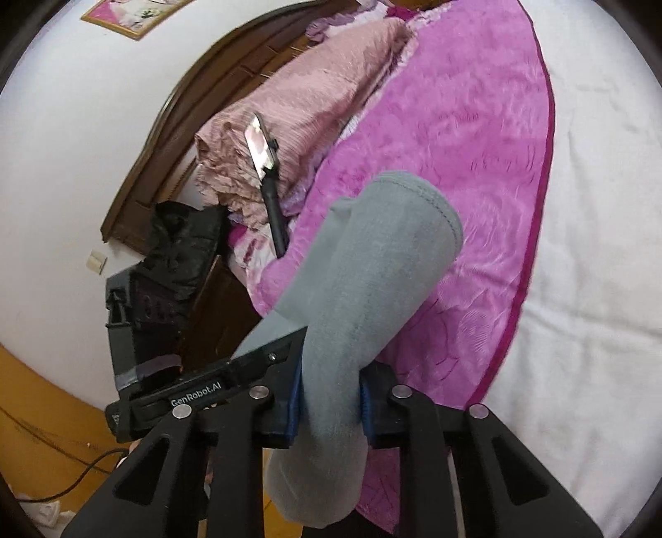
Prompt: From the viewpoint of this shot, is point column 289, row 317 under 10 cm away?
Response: no

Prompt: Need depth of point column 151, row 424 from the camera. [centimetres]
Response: I'd say 10.0 cm.

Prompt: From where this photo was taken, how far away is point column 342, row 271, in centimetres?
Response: 9.8 cm from the camera.

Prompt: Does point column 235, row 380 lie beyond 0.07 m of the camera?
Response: yes

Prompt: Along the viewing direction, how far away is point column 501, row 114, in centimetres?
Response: 20.9 cm, roughly.

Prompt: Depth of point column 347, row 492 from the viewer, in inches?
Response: Point column 347, row 492 sits about 2.9 in away.

